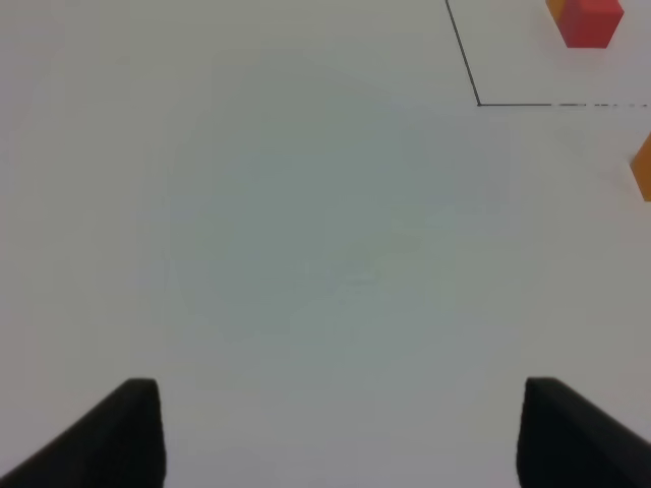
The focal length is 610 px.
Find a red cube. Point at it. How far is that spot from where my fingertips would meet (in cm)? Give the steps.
Where the fingertips would meet: at (348, 398), depth ≈ 12.4 cm
Red cube: at (588, 22), depth ≈ 59.5 cm
Ahead = object depth - fingertip depth = 59.5 - 12.4 = 47.1 cm
Right of the fingertips ≈ 24.2 cm
Down from the fingertips ≈ -24.5 cm
Straight-line distance = sqrt(ahead^2 + right^2 + down^2) = sqrt(47.1^2 + 24.2^2 + (-24.5)^2) = 58.3 cm
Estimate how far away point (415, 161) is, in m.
0.493
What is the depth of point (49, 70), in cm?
52.5
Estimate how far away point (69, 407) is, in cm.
34.3
